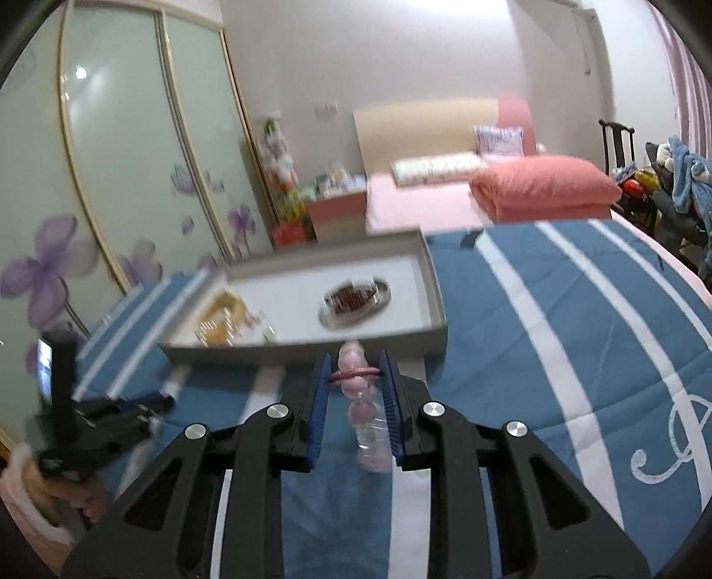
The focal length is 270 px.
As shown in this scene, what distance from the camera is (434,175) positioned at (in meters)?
1.613

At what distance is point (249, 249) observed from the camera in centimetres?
188.3

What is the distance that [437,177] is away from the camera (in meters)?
1.613

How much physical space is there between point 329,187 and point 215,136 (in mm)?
947

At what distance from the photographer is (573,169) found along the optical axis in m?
0.851

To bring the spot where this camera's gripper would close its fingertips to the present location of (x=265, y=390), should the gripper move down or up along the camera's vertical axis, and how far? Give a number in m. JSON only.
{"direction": "down", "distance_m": 0.058}

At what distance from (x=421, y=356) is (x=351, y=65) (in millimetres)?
2249

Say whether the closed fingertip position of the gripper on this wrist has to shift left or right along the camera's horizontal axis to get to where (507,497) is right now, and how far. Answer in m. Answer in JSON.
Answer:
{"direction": "right", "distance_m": 0.036}

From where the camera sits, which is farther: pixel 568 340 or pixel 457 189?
pixel 457 189

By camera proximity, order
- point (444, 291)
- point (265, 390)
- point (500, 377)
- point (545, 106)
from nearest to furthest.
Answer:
1. point (500, 377)
2. point (265, 390)
3. point (444, 291)
4. point (545, 106)

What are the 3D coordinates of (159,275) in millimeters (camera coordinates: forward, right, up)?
(1059, -929, 65)

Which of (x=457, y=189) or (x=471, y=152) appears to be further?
(x=471, y=152)

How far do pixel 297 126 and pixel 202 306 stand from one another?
2.060m

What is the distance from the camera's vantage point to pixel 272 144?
1819mm

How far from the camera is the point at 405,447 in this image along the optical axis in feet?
0.211

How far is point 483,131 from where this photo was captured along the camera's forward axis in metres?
1.672

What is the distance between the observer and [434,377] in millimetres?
212

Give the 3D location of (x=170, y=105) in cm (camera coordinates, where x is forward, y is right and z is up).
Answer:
(103.5, -106.9, 105.2)

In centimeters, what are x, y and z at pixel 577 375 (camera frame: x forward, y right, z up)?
(16.6, 18.5, -7.2)

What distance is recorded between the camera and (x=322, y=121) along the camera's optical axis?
6.185 ft

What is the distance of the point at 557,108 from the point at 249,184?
108.59 inches

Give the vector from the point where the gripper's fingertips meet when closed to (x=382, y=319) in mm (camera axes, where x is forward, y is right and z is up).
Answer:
(156, 27, 5)

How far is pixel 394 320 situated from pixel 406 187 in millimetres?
1596

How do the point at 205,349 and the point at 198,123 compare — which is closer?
the point at 205,349

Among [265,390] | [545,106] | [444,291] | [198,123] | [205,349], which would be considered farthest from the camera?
[545,106]

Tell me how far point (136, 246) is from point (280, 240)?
1179 millimetres

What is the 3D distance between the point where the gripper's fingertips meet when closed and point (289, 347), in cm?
12.3
